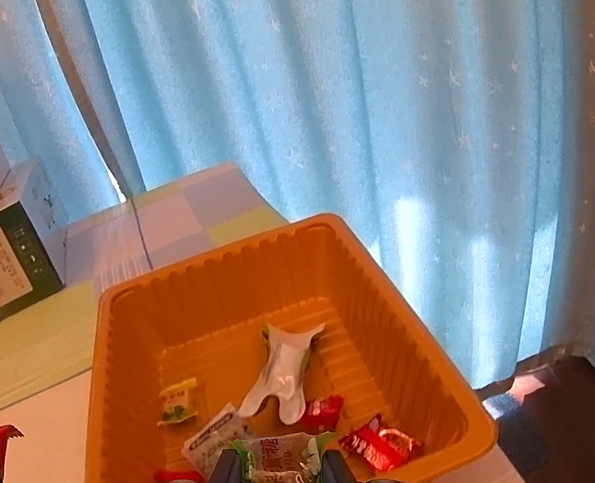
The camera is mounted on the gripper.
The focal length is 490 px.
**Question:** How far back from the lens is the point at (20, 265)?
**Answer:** 544 millimeters

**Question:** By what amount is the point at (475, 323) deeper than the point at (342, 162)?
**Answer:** 164 millimeters

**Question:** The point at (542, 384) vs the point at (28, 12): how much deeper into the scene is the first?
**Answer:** 540 millimeters

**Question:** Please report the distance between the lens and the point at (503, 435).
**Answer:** 1087 millimeters

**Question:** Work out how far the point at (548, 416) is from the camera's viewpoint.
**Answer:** 1100 millimeters

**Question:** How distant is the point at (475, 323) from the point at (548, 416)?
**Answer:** 352 millimeters

